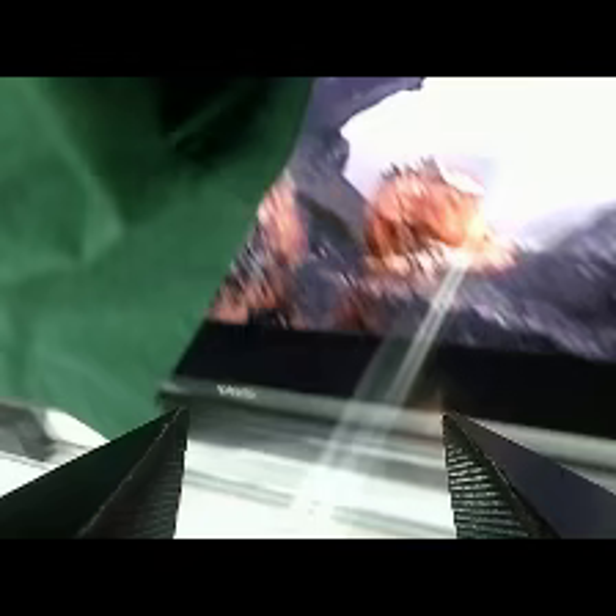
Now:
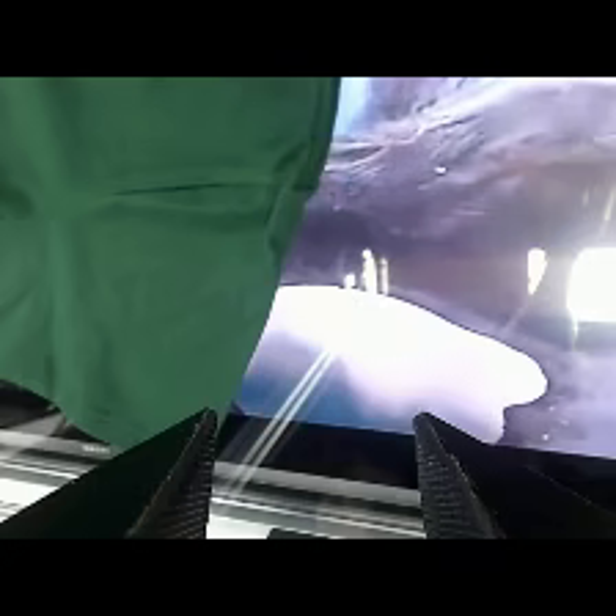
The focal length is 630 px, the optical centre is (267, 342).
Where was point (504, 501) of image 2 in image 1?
on the gripper
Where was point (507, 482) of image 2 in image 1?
on the gripper
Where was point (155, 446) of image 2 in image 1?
on the gripper
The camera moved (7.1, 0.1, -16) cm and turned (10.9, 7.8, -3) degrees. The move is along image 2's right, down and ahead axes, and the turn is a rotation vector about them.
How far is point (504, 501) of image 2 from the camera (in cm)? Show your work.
In image 1: it moves with the camera, so can't triangulate
Estimated depth ≈ 12.3 cm
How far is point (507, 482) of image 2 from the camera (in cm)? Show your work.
In image 1: it moves with the camera, so can't triangulate
Estimated depth ≈ 12.7 cm
